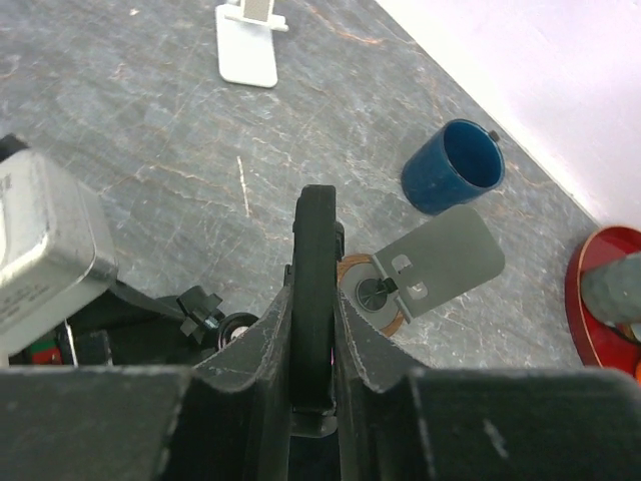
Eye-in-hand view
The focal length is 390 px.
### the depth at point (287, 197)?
41.9 centimeters

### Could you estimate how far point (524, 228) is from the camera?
54.6 centimeters

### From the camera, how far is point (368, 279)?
40.8 centimeters

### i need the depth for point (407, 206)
47.7 centimeters

